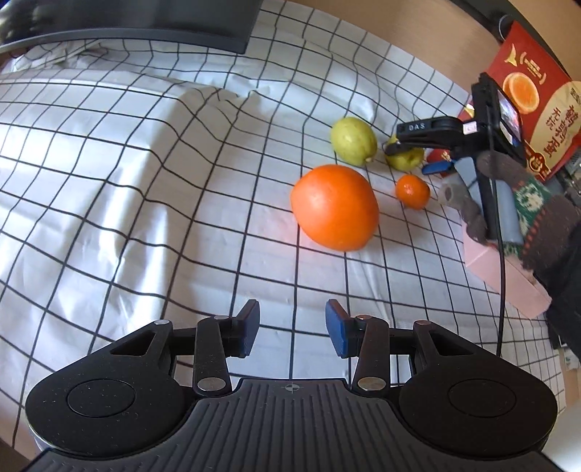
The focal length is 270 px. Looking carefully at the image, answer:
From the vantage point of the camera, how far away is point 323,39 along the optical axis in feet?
1.16

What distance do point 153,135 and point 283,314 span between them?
19.3cm

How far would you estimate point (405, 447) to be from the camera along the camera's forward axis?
38 mm

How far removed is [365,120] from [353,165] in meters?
0.10

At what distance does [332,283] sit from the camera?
0.23 metres

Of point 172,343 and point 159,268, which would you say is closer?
point 172,343

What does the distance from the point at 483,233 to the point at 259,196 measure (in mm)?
234

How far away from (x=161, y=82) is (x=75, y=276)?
0.23 meters

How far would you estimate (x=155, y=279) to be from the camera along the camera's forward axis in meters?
0.17

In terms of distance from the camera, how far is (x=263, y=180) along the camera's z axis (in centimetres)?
27.5

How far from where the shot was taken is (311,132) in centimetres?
36.6

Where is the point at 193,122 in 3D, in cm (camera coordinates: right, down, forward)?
(-10.3, -12.4, 25.7)

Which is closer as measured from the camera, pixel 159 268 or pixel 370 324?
pixel 370 324

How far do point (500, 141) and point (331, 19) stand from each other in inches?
12.45

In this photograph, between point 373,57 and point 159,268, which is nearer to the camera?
point 159,268

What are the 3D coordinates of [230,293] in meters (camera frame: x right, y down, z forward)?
(-0.044, 0.040, 0.193)

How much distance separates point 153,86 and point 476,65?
52.8cm

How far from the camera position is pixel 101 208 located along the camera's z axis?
0.18m

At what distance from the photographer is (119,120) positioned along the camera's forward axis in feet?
0.68

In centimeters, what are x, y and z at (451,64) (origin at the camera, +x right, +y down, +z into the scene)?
(28.9, -31.5, 34.7)

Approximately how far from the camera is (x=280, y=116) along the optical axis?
1.161 ft

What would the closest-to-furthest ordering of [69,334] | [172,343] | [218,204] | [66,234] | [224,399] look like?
[224,399], [172,343], [69,334], [66,234], [218,204]

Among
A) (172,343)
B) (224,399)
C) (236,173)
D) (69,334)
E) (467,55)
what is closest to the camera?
(224,399)
